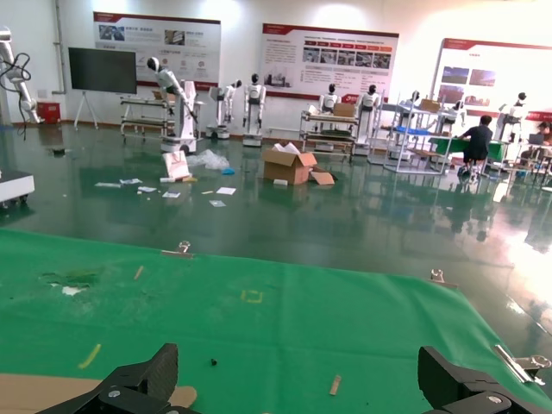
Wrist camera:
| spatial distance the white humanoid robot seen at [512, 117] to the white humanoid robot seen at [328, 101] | 312.6 cm. |
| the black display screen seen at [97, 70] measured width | 82.4 cm. |
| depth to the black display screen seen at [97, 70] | 711.1 cm. |
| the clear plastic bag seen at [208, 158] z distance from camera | 490.3 cm. |
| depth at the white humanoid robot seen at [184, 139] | 553.2 cm. |
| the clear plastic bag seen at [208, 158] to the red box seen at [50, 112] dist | 460.8 cm. |
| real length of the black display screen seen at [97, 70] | 147.8 cm. |
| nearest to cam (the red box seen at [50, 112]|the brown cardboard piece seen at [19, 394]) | The brown cardboard piece. |
